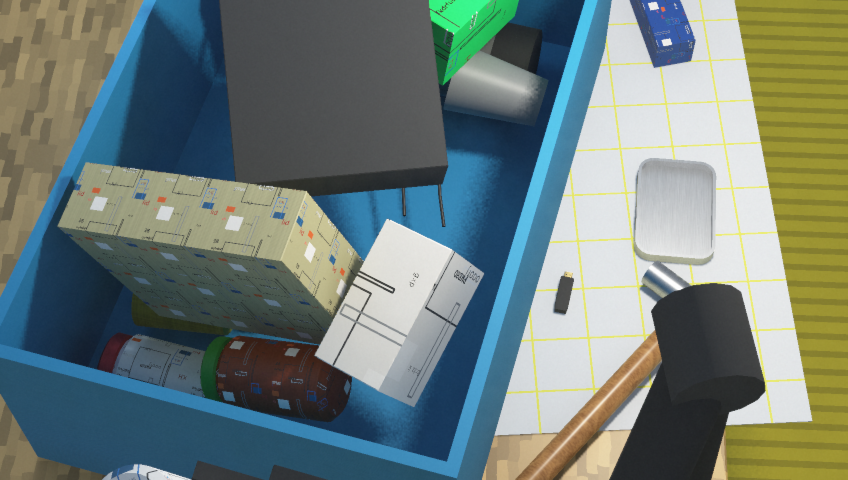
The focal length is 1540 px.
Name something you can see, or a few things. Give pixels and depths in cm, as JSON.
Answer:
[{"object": "box", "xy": [399, 313], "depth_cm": 123.9}, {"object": "plug", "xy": [564, 293], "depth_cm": 149.0}]

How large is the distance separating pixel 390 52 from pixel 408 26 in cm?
2.9

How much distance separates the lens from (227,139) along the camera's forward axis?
5.226ft

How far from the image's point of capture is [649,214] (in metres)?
1.540

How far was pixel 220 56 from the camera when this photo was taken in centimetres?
163.4

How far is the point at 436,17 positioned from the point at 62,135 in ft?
1.453

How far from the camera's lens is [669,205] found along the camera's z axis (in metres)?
1.545

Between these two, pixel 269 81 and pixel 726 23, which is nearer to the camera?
pixel 269 81

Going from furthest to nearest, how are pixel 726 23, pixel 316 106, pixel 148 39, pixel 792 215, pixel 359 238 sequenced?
pixel 792 215, pixel 726 23, pixel 359 238, pixel 148 39, pixel 316 106

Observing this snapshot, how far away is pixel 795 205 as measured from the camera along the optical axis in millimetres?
2635

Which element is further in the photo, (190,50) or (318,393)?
(190,50)

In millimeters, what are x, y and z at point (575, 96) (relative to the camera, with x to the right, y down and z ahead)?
(139, -132, 1416)

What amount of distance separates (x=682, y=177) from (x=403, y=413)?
0.382m

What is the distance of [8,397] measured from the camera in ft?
4.275

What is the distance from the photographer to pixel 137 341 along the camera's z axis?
140.1 cm

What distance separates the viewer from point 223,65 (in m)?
1.641

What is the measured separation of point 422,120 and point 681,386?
1.764ft

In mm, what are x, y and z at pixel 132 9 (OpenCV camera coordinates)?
(-320, -253, 1687)
